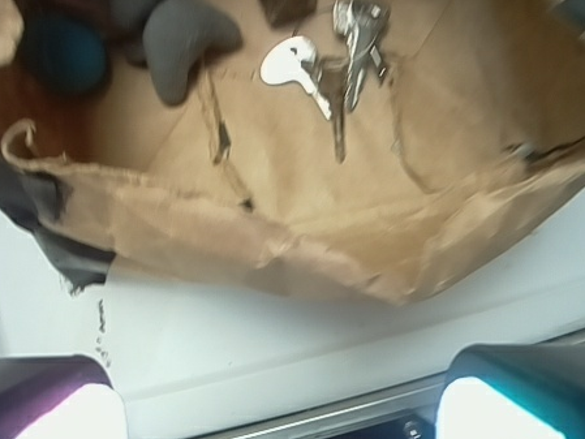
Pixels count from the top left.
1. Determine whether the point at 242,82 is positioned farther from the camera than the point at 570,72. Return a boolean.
true
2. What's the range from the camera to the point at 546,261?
23.9 cm
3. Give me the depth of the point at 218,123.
23.7 cm
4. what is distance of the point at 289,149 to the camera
24.1 cm
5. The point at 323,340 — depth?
22.7 cm
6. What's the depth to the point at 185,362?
22.1 cm
